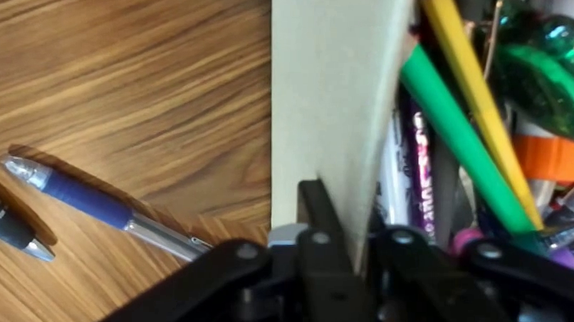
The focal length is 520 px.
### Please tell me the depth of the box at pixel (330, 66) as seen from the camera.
about 15.2 centimetres

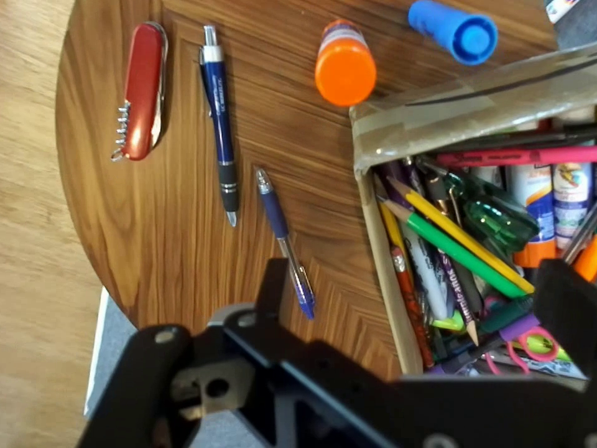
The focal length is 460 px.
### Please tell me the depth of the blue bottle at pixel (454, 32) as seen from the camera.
about 17.8 centimetres

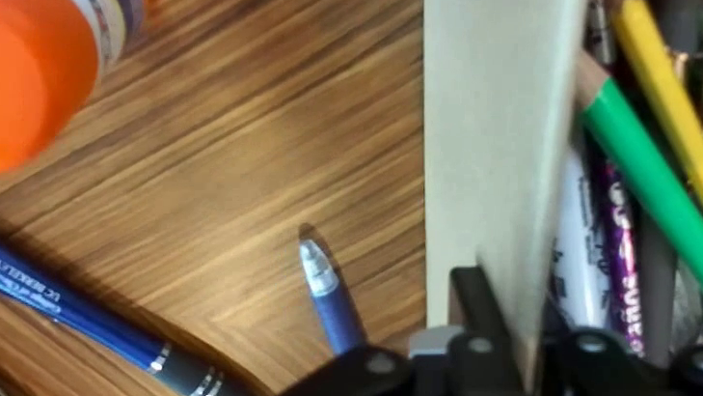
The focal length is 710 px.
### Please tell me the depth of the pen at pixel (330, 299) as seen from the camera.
about 23.3 centimetres

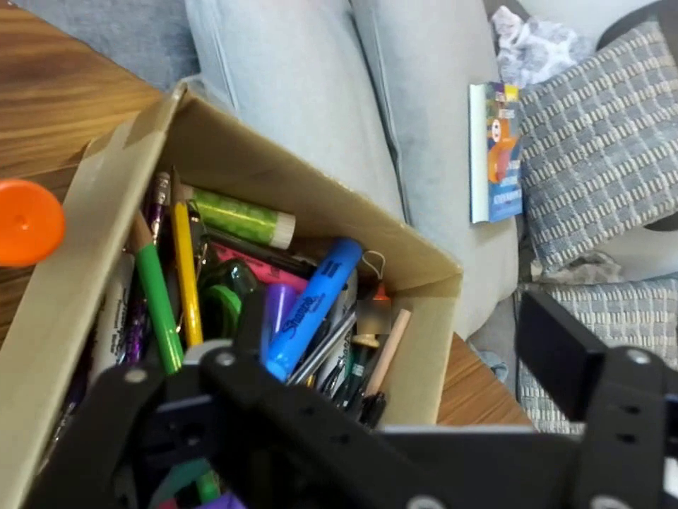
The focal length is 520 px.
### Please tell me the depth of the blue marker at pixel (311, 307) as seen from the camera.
about 26.4 centimetres

